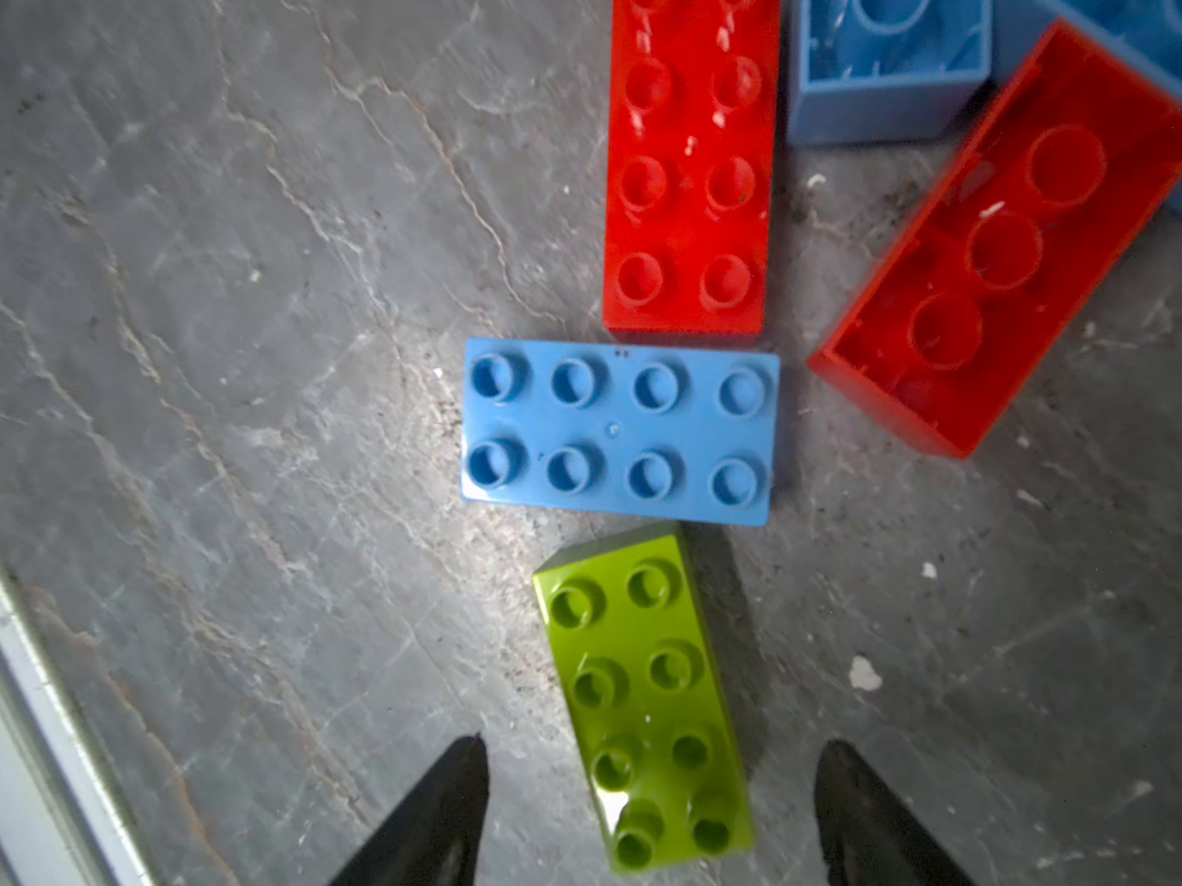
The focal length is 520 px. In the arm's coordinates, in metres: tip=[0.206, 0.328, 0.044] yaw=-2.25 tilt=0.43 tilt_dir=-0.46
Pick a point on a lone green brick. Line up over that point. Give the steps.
Lone green brick: pixel (649, 700)
Going straight down, the gripper lands at: (653, 725)
Error right in the picture ≈ -0.001 m
Error up in the picture ≈ 0.004 m
Picture right, in the arm's axes = (cos(yaw), sin(yaw)) = (cos(-2.25), sin(-2.25)) = (-0.628, -0.778)
Picture up, in the arm's axes = (-sin(yaw), cos(yaw)) = (0.778, -0.628)
Move = error right × picture right + error up × picture up = -0.001 × (-0.628, -0.778) + 0.004 × (0.778, -0.628) = (0.004, -0.002) m
New position = tip + move = (0.206, 0.328) + (0.004, -0.002) = (0.210, 0.326) m
Distance to move = √(0.004² + (-0.002)²) = 0.004 m
Lined up before moving (within 0.02 m)? 0.004 < 0.02, so yes
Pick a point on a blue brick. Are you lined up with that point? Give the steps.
Blue brick: pixel (617, 430)
Going straight down, the gripper lands at: (653, 725)
Error right in the picture ≈ -0.007 m
Error up in the picture ≈ 0.056 m
Picture right, in the arm's axes = (cos(yaw), sin(yaw)) = (cos(-2.25), sin(-2.25)) = (-0.628, -0.778)
Picture up, in the arm's axes = (-sin(yaw), cos(yaw)) = (0.778, -0.628)
Move = error right × picture right + error up × picture up = -0.007 × (-0.628, -0.778) + 0.056 × (0.778, -0.628) = (0.048, -0.030) m
New position = tip + move = (0.206, 0.328) + (0.048, -0.030) = (0.254, 0.298) m
Distance to move = √(0.048² + (-0.030)²) = 0.057 m
Lined up (within 0.02 m)? 0.057 ≥ 0.02, so no
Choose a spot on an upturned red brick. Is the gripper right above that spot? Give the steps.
Upturned red brick: pixel (1013, 241)
Going straight down, the gripper lands at: (653, 725)
Error right in the picture ≈ 0.065 m
Error up in the picture ≈ 0.087 m
Picture right, in the arm's axes = (cos(yaw), sin(yaw)) = (cos(-2.25), sin(-2.25)) = (-0.628, -0.778)
Picture up, in the arm's axes = (-sin(yaw), cos(yaw)) = (0.778, -0.628)
Move = error right × picture right + error up × picture up = 0.065 × (-0.628, -0.778) + 0.087 × (0.778, -0.628) = (0.027, -0.105) m
New position = tip + move = (0.206, 0.328) + (0.027, -0.105) = (0.233, 0.223) m
Distance to move = √(0.027² + (-0.105)²) = 0.108 m
Lined up (within 0.02 m)? 0.108 ≥ 0.02, so no
